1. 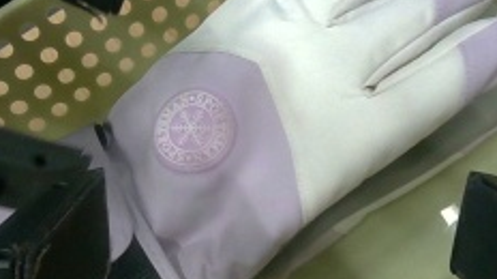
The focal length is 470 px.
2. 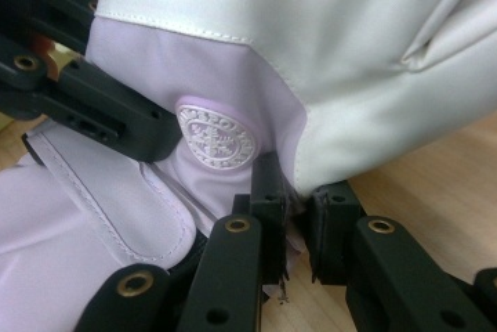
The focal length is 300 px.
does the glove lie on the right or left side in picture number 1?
right
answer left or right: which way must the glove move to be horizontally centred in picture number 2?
left
